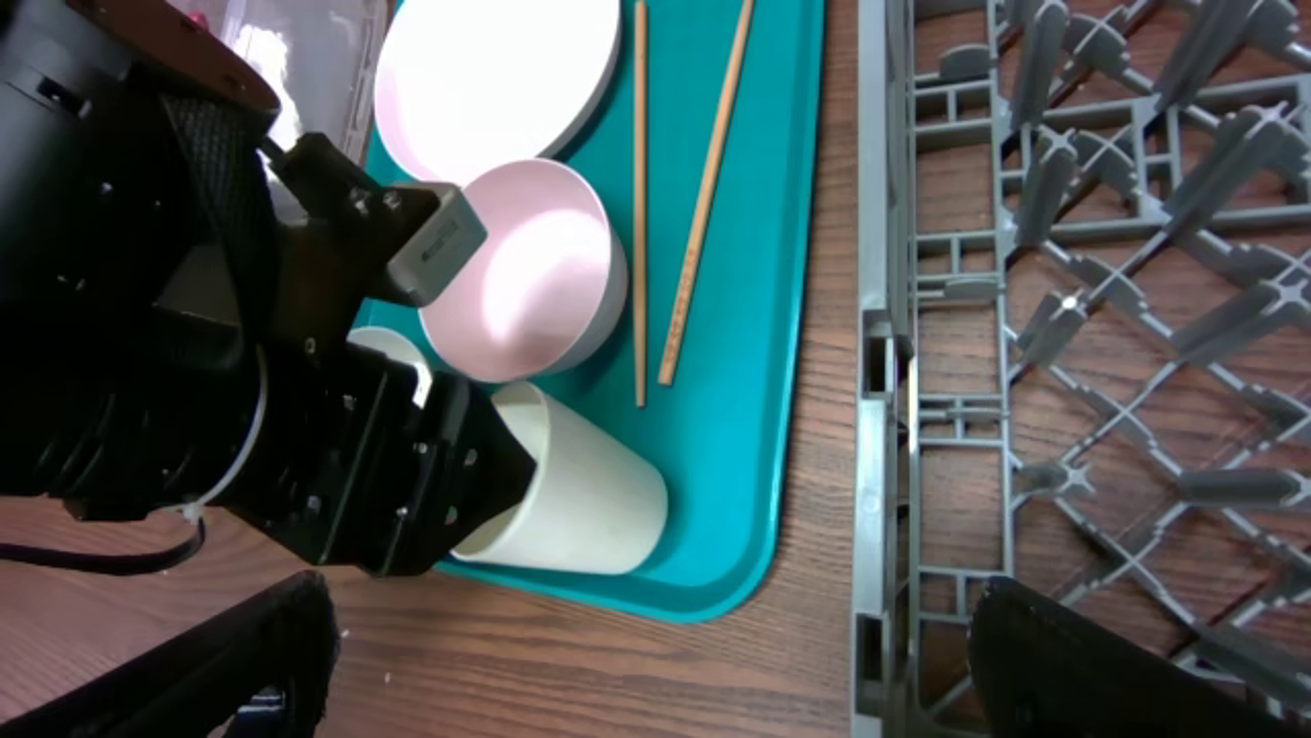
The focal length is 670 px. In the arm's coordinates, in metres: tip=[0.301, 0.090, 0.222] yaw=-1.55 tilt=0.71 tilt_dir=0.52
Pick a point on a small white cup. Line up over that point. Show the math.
Small white cup: at (584, 493)
Spot straight below the gripper: (841, 528)
Gap right in the picture ≈ -0.091 m
Gap up in the picture ≈ 0.015 m
Picture right, in the arm's axes = (cos(yaw), sin(yaw)) = (cos(-1.55), sin(-1.55)) = (0.021, -1.000)
Picture up, in the arm's axes = (-sin(yaw), cos(yaw)) = (1.000, 0.021)
Move = gap right · picture right + gap up · picture up = -0.091 · (0.021, -1.000) + 0.015 · (1.000, 0.021) = (0.013, 0.091) m
Target = tip + move = (0.301, 0.090) + (0.013, 0.091) = (0.314, 0.181) m
Length of the move = √(0.013² + 0.091²) = 0.092 m
Lined up already (within 0.02 m)? 0.092 ≥ 0.02, so no
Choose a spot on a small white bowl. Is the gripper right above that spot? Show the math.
Small white bowl: at (537, 271)
Spot straight below the gripper: (841, 528)
Gap right in the picture ≈ -0.164 m
Gap up in the picture ≈ 0.140 m
Picture right, in the arm's axes = (cos(yaw), sin(yaw)) = (cos(-1.55), sin(-1.55)) = (0.021, -1.000)
Picture up, in the arm's axes = (-sin(yaw), cos(yaw)) = (1.000, 0.021)
Move = gap right · picture right + gap up · picture up = -0.164 · (0.021, -1.000) + 0.140 · (1.000, 0.021) = (0.137, 0.167) m
Target = tip + move = (0.301, 0.090) + (0.137, 0.167) = (0.438, 0.257) m
Length of the move = √(0.137² + 0.167²) = 0.216 m
Lined up (within 0.02 m)? 0.216 ≥ 0.02, so no
